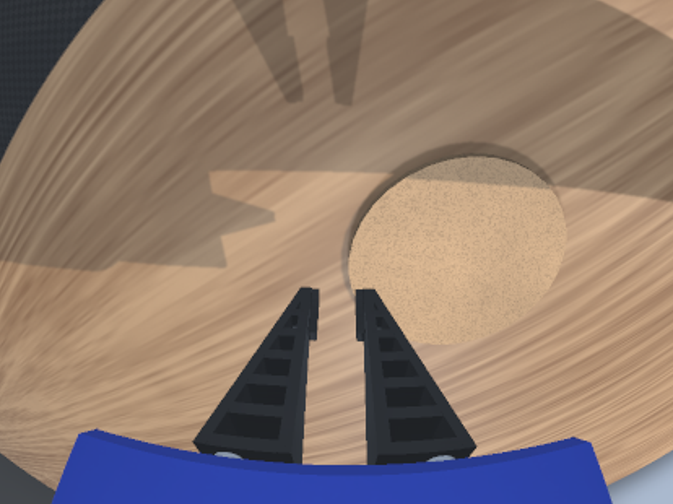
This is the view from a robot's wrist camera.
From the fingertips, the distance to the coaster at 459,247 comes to 6.5 centimeters.
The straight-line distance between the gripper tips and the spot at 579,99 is 11.9 centimeters.
